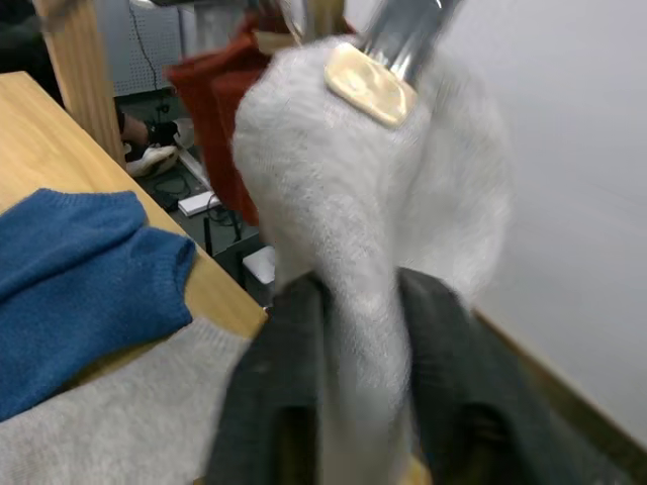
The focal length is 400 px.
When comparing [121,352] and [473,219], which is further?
[121,352]

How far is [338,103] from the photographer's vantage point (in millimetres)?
95

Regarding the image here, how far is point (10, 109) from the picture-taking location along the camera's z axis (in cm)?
42.0

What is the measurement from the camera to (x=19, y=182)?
342 mm

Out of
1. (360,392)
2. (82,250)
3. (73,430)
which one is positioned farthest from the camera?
(82,250)

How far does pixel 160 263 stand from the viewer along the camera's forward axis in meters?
0.289

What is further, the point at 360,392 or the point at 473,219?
the point at 473,219

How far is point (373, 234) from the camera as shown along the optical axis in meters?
0.082

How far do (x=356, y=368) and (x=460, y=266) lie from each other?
0.054 meters

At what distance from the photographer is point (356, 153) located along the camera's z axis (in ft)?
0.299

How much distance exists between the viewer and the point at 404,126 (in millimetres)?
104

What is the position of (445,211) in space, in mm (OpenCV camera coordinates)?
(37, -8, 119)

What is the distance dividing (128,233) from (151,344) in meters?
0.095

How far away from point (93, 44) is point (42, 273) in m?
0.333

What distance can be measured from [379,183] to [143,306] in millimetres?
220

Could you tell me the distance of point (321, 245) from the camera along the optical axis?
8.1 centimetres

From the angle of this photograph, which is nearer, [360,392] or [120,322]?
[360,392]

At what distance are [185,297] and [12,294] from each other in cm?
10.4

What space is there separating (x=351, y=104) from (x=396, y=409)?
2.76 inches

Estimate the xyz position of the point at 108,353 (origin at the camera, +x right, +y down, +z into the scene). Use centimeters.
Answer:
(-13.0, 6.9, 23.7)

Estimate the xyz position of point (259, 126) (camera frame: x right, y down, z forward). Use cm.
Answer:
(-1.5, -2.7, 9.3)

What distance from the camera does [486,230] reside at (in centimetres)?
11.7

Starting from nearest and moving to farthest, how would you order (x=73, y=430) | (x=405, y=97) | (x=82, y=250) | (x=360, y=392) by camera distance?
(x=360, y=392), (x=405, y=97), (x=73, y=430), (x=82, y=250)
